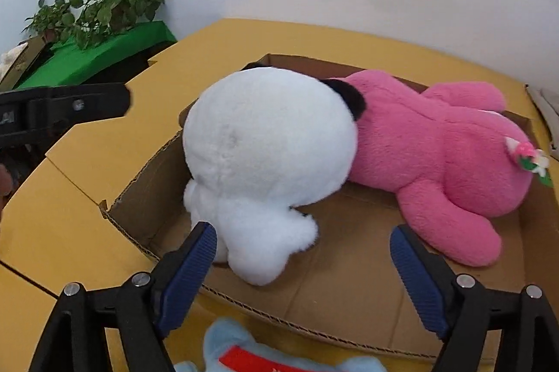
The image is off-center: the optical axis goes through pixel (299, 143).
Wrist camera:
1. Give me the signed offset of the pink plush toy from the camera along each of the axes x right, y down, z forward, in centimetres.
(14.6, 0.4, 25.6)
2. Roughly where is the white plush panda relative to the camera, in centimetres? Use x right, y down, z forward for the axes and give x, y, z.
(-2.8, 0.9, 19.2)
